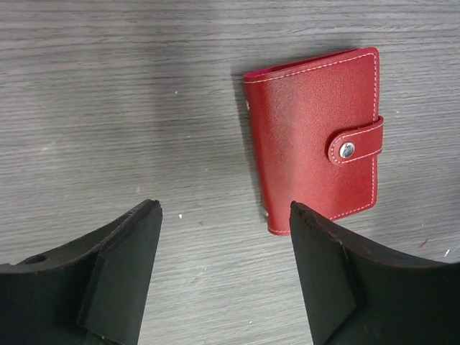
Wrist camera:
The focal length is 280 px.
Question: Checking alignment with the red card holder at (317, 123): does the arm go left or right?
Answer: right

Question: What's the depth to the red card holder? [metres]
Answer: 0.158 m

